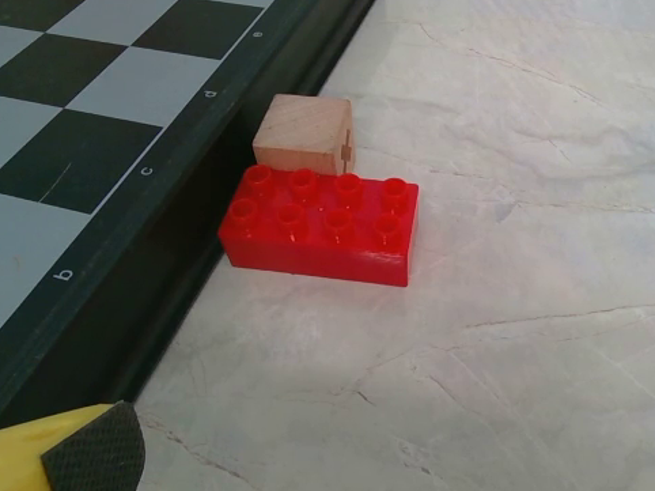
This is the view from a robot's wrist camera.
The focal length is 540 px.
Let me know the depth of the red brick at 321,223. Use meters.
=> That's 0.179 m.
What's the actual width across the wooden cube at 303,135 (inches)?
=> roughly 1.4 in
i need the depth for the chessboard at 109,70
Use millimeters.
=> It's 197 mm away.
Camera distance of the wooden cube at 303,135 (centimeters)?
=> Approximately 18.9 cm.
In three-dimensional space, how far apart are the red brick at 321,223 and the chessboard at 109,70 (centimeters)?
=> They're about 10.2 cm apart.
